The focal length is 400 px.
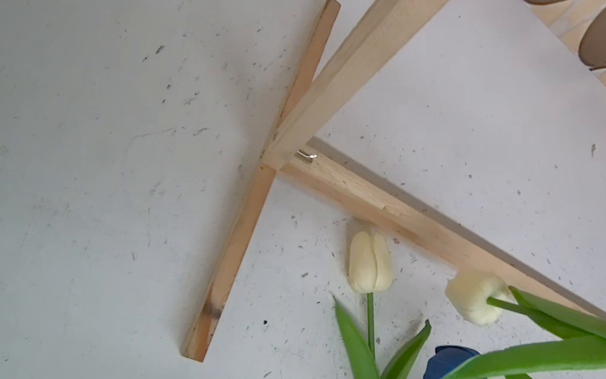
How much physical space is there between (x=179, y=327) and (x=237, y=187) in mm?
95

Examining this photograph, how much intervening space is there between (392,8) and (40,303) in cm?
23.3

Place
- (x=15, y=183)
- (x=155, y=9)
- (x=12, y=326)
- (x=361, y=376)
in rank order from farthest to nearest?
1. (x=155, y=9)
2. (x=361, y=376)
3. (x=15, y=183)
4. (x=12, y=326)

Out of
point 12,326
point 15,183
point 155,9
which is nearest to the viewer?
point 12,326

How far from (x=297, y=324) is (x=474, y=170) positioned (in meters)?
0.23

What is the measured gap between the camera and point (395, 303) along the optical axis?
316mm

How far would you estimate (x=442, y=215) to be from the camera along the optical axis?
0.36m

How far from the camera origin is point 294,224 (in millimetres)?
306

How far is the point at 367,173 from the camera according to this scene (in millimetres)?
340

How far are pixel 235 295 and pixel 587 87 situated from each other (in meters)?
0.51

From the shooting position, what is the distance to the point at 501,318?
1.151 ft

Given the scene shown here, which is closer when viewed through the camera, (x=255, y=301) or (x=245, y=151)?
(x=255, y=301)

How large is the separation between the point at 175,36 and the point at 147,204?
0.369ft

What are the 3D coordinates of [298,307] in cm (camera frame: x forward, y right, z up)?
(29.1, -0.2, -8.1)

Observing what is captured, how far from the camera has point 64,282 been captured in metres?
0.25

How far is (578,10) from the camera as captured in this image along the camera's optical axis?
18.84 inches

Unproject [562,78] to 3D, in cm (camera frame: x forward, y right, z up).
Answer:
(47.6, 32.9, 13.3)

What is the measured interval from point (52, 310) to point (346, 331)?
17.8cm

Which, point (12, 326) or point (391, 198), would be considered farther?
point (391, 198)

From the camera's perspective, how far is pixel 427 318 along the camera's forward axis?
0.32m

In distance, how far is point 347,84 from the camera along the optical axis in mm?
186

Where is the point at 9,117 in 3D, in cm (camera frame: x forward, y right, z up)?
(27.1, -15.8, 3.3)

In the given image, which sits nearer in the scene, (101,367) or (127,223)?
(101,367)
